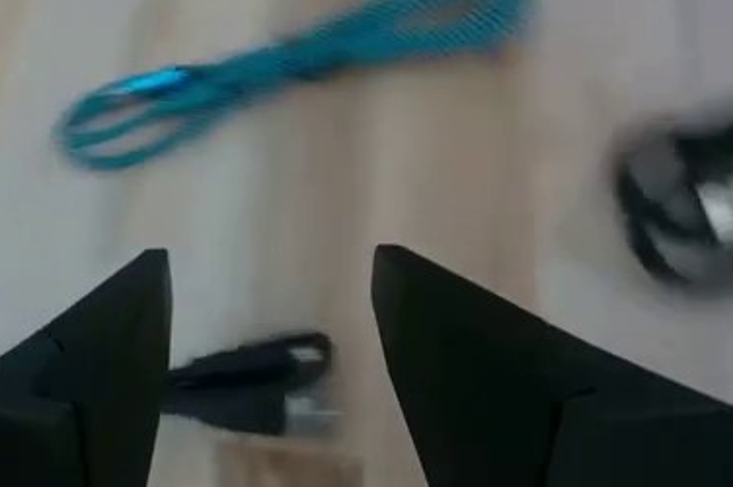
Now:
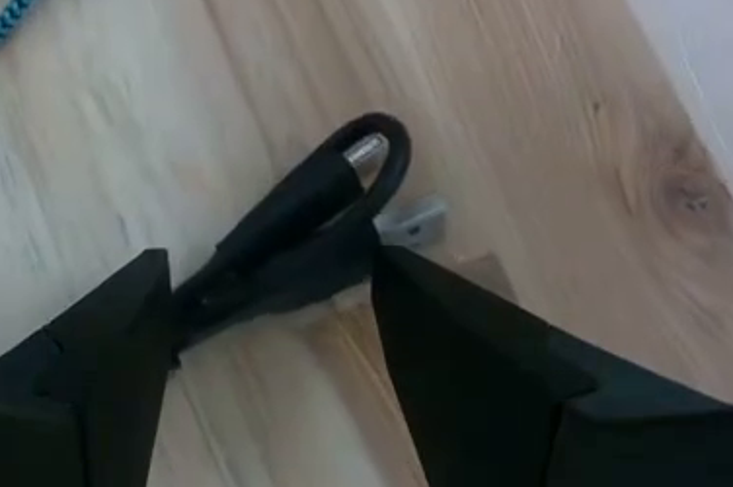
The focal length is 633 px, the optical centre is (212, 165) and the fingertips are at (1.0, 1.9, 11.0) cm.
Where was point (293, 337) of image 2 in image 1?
[207, 445]
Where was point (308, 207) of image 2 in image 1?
[248, 373]
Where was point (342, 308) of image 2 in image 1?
[249, 445]
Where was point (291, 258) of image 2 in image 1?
[228, 394]
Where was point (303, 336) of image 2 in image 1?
[214, 448]
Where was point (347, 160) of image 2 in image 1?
[292, 356]
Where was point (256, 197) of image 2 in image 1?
[233, 339]
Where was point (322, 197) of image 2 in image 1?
[259, 371]
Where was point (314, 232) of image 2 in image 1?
[251, 384]
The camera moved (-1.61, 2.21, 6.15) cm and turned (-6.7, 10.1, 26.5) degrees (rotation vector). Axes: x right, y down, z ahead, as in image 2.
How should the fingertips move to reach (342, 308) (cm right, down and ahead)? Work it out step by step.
Same point in image 1: (249, 445)
Lens distortion: small
Without the rotation = (249, 445) rotated by (6.7, -10.1, -26.5) degrees = (241, 342)
Disparity in x = 241 - 342 = -101 px
Pixels from centre = 241 - 212 = 29 px
Depth = (focal length · move right - pixels from centre · move ahead) / disparity = (633 · (-1.61) - 29 · 6.15) / (-101) = (-1019.13 - 178.35) / (-101) = -1197.48 / (-101) = 11.9 cm
Right of the camera = (x - centre x) · depth / focal length = (342 - 212) · 11.9 / 633 = 2.4 cm
Down from the camera = (y - centre y) · depth / focal length = (308 - 165) · 11.9 / 633 = 2.7 cm
From the fingertips = (right, down, depth) - fingertips = (2.4, 2.7, 11.9) - (1.0, 1.9, 11.0) = (1.4, 0.8, 0.9) cm
If I closed now, would that point be between the fingertips? maybe
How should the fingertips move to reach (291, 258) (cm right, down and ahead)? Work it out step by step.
Same point in image 1: (228, 394)
Lens distortion: small
Without the rotation = (228, 394) rotated by (6.7, -10.1, -26.5) degrees = (202, 310)
Disparity in x = 202 - 291 = -89 px
Pixels from centre = 202 - 212 = -10 px
Depth = (focal length · move right - pixels from centre · move ahead) / disparity = (633 · (-1.61) - (-10) · 6.15) / (-89) = (-1019.13 - (-61.5)) / (-89) = -957.63 / (-89) = 10.8 cm
Right of the camera = (x - centre x) · depth / focal length = (291 - 212) · 10.8 / 633 = 1.3 cm
Down from the camera = (y - centre y) · depth / focal length = (258 - 165) · 10.8 / 633 = 1.6 cm
From the fingertips = (right, down, depth) - fingertips = (1.3, 1.6, 10.8) - (1.0, 1.9, 11.0) = (0.3, -0.3, -0.2) cm
If I closed now, would that point be between the fingertips? yes
